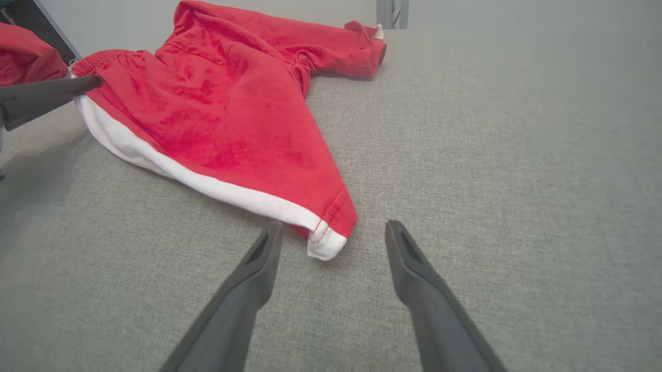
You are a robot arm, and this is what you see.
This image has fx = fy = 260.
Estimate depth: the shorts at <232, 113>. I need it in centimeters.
17.7
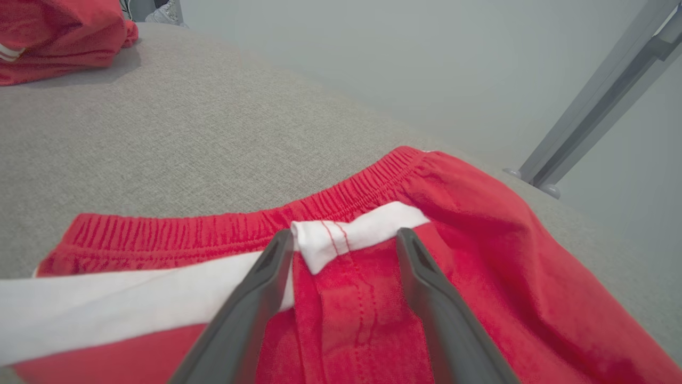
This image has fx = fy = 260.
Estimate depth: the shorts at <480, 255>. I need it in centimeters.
13.7
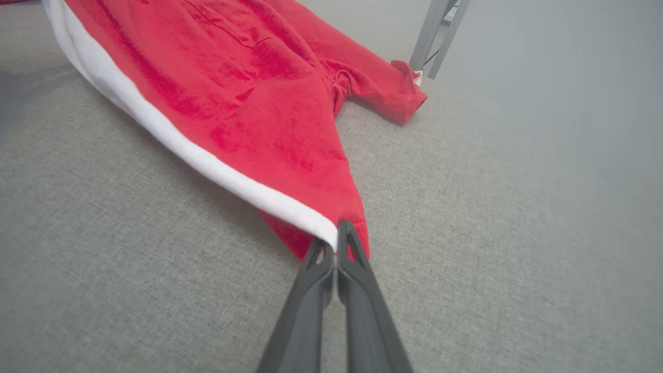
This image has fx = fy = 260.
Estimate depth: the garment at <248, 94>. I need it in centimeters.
18.5
